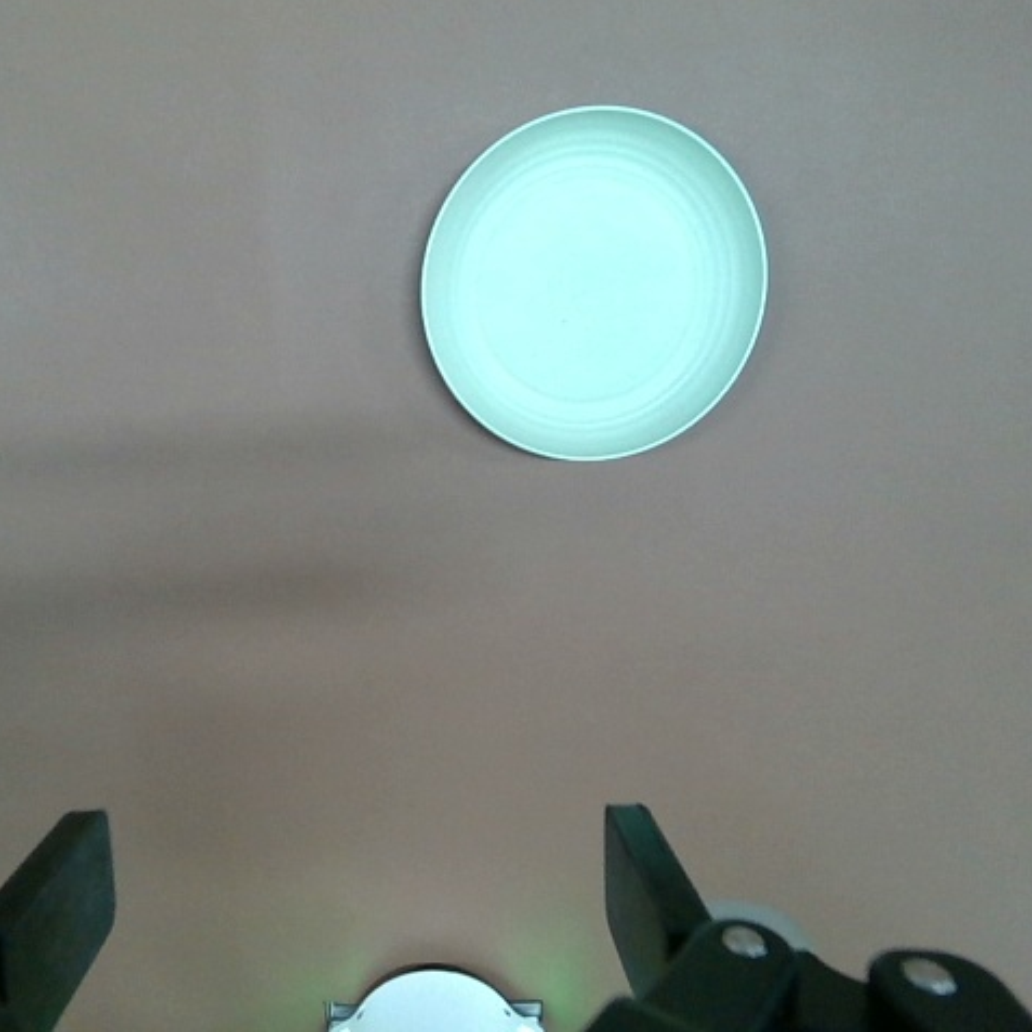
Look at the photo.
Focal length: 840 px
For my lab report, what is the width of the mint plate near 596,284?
224 millimetres
